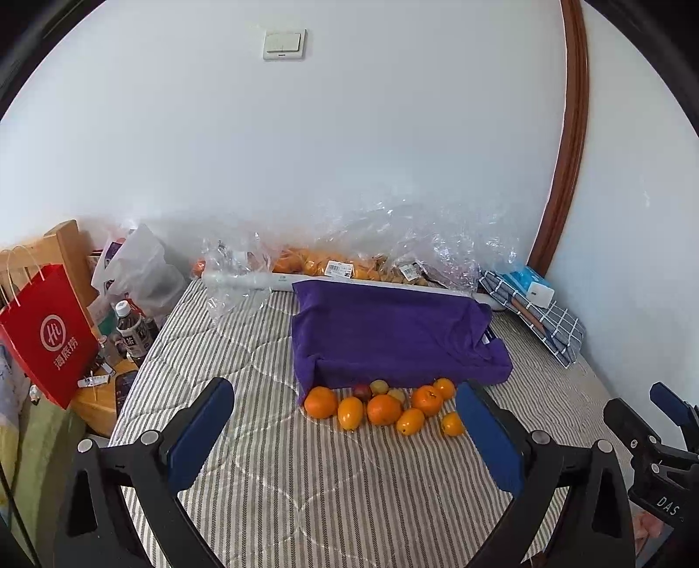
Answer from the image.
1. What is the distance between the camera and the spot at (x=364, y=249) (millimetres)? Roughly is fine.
610 millimeters
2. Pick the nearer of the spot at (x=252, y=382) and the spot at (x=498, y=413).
The spot at (x=498, y=413)
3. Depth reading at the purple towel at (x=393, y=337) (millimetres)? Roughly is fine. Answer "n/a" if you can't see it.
447 millimeters
